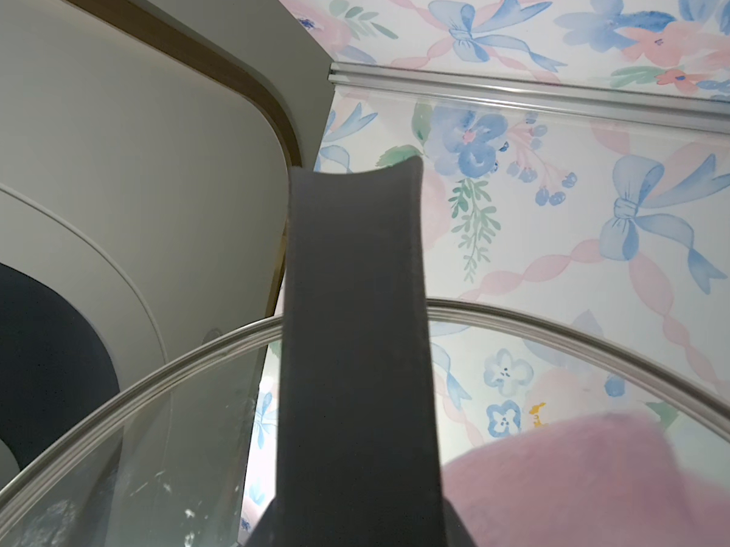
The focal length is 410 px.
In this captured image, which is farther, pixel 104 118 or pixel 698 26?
pixel 104 118

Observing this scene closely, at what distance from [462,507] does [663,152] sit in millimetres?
540

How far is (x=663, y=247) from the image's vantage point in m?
0.584

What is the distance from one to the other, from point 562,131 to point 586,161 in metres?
0.058

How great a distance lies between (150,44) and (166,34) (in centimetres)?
5.3

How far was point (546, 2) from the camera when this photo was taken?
459 millimetres

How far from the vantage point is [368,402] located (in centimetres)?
8.3

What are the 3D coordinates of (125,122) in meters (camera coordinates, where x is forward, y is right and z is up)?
(1.065, -0.615, 0.360)

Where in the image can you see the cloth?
(631, 521)

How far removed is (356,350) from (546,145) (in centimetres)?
67.3

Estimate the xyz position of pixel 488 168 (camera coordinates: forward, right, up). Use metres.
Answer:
(0.698, 0.209, 0.166)

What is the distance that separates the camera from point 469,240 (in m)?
0.707

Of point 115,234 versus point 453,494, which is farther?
point 115,234

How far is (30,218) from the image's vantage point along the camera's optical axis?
96.9cm

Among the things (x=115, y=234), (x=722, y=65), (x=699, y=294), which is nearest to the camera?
(x=722, y=65)

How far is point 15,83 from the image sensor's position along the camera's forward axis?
0.852 metres

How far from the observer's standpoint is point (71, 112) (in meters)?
0.955

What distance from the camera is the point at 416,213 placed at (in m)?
0.104
